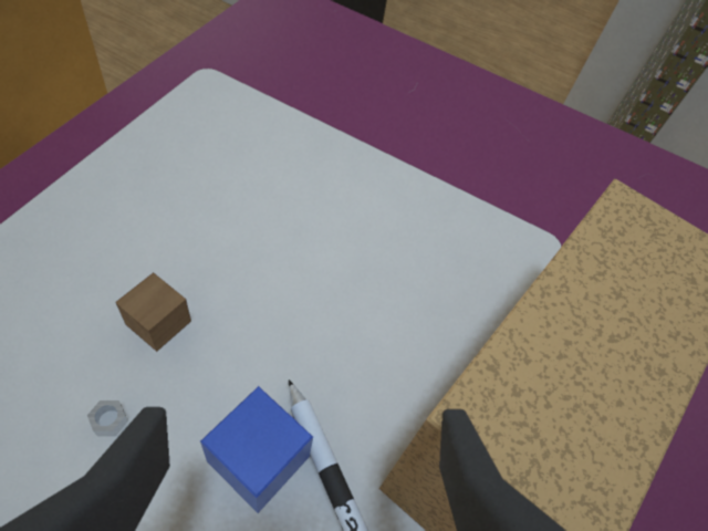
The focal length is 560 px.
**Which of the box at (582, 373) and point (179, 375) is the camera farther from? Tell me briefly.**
Looks like point (179, 375).

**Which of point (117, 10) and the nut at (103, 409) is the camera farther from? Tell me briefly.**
Looks like point (117, 10).

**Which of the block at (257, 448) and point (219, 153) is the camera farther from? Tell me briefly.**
Looks like point (219, 153).

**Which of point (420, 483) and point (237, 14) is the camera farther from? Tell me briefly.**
Looks like point (237, 14).

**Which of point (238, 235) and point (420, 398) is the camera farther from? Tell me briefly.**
Looks like point (238, 235).

